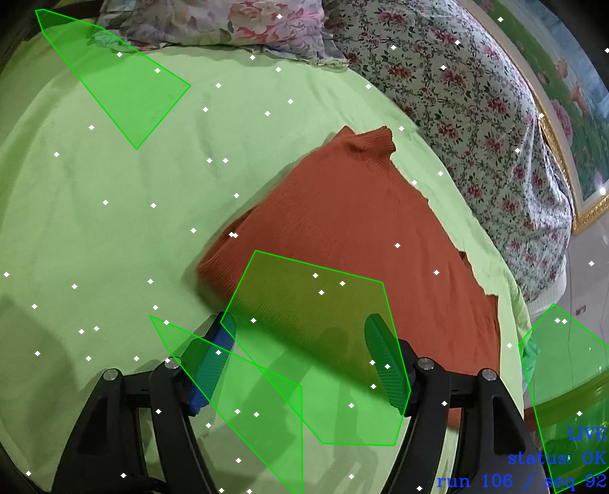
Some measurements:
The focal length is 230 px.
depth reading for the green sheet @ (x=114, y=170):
10.0 cm
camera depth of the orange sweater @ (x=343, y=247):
16.7 cm
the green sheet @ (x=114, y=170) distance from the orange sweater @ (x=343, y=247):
16.2 cm
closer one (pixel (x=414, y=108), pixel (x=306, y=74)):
Pixel (x=306, y=74)
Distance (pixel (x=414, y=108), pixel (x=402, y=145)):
13.1 cm
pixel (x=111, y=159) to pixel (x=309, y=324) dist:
15.8 cm
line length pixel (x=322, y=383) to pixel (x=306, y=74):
40.7 cm
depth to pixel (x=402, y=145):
38.4 cm
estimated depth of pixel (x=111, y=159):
10.0 cm
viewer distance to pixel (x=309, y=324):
12.9 cm
